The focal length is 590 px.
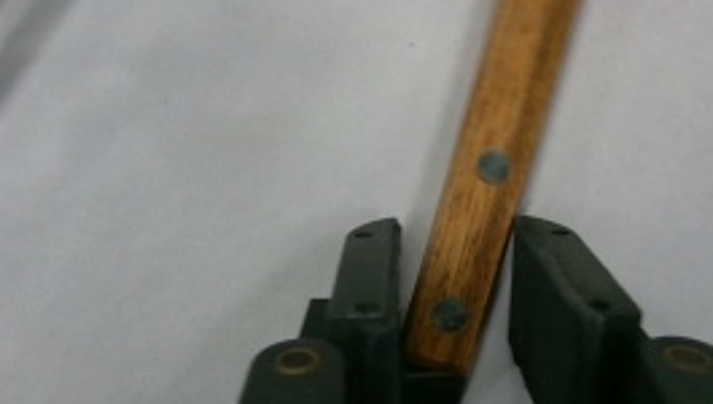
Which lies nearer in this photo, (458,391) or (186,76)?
(458,391)

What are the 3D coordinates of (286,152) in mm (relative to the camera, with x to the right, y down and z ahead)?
(-14, -10, 118)

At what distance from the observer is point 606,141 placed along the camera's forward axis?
0.368 feet

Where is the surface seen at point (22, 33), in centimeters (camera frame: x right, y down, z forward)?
(-6.8, -3.5, 12.8)

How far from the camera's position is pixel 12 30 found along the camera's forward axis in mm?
128

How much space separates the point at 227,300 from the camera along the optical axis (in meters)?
0.11

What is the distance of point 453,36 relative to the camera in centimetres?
11.9

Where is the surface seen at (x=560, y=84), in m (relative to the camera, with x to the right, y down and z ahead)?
(0.041, -0.024, 0.115)

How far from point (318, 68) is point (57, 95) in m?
0.05

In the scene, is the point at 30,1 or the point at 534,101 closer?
the point at 534,101

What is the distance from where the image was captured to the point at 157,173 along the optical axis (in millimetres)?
120

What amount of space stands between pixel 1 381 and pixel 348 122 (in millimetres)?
82

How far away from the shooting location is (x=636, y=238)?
0.355ft

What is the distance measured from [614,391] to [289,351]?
0.132 feet

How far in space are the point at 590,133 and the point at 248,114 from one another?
68 mm

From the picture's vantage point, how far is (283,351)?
70 mm

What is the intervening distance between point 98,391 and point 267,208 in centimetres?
4.6

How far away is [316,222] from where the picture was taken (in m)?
0.12

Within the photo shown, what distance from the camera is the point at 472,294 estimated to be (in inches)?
3.47

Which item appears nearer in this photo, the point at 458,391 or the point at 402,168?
the point at 458,391
